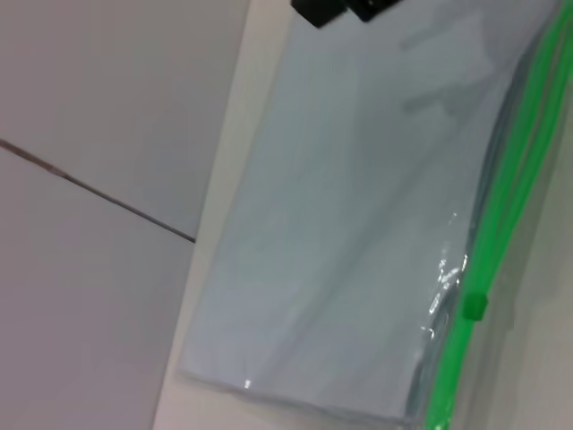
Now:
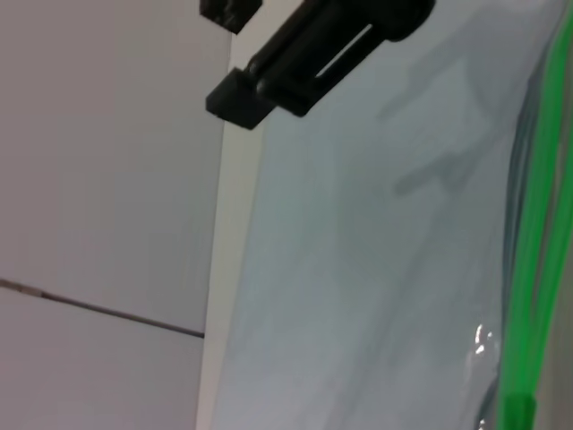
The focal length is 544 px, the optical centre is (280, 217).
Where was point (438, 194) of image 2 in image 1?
[420, 156]
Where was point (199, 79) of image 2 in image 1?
[217, 19]
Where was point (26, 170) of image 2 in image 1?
[58, 77]
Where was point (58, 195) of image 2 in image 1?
[83, 105]
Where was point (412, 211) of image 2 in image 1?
[395, 167]
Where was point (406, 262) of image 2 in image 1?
[383, 209]
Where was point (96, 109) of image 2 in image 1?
[124, 31]
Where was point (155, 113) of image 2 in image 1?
[174, 44]
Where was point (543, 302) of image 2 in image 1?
[488, 250]
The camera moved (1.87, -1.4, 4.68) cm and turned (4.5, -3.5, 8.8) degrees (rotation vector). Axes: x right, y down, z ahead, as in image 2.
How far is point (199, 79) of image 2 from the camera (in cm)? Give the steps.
Match in image 1: (217, 19)
Lens distortion: small
Without the rotation = (217, 19) rotated by (-4.5, 3.5, -8.8) degrees = (226, 76)
Disparity in x = 226 - 199 = 27 px
Pixels from centre = 226 - 280 = -54 px
Depth = (focal length × move right - pixels from centre × move ahead) / disparity = (544 × 1.87 - (-54) × 4.68) / 27 = (1017.28 - (-252.72)) / 27 = 1270 / 27 = 47.0 cm
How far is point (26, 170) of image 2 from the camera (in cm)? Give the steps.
Match in image 1: (58, 77)
Lens distortion: small
Without the rotation = (58, 77) rotated by (-4.5, 3.5, -8.8) degrees = (84, 156)
Disparity in x = 84 - 26 = 58 px
Pixels from centre = 84 - 280 = -196 px
Depth = (focal length × move right - pixels from centre × move ahead) / disparity = (544 × 1.87 - (-196) × 4.68) / 58 = (1017.28 - (-917.28)) / 58 = 1934.56 / 58 = 33.4 cm
